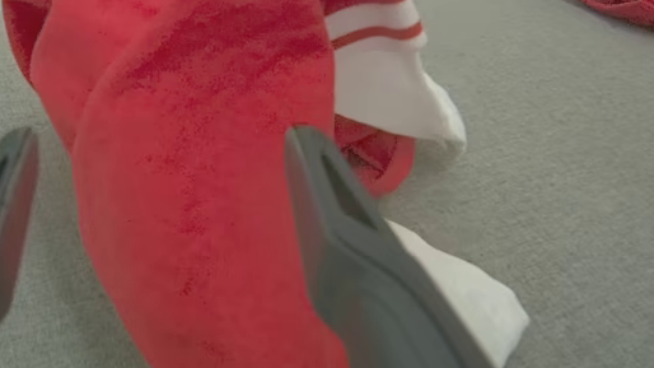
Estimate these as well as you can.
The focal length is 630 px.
The distance from the camera to the spot at pixel x=37, y=292 is 0.188 m.
Taking depth into account, the spot at pixel x=167, y=210 and the spot at pixel x=339, y=190 are 0.060 m apart.
Seen from the camera, the spot at pixel x=339, y=190 lies at a depth of 0.093 m.
